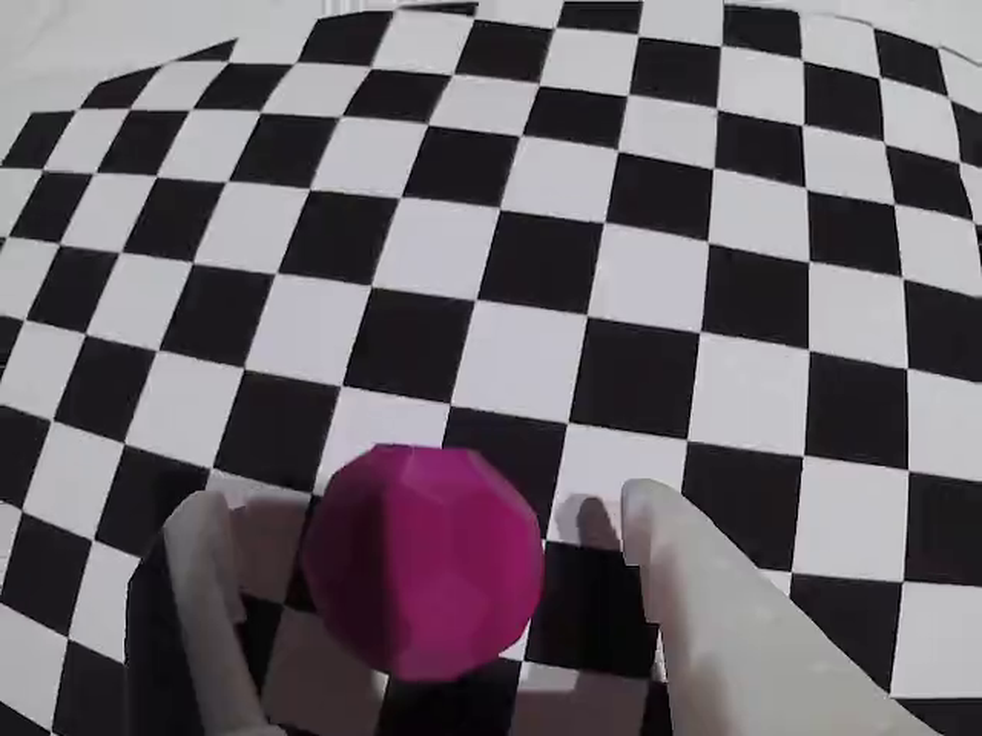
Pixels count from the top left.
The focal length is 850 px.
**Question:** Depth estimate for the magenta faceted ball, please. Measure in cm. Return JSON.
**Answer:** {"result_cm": 10.0}

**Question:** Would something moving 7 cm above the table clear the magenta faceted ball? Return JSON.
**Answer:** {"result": true}

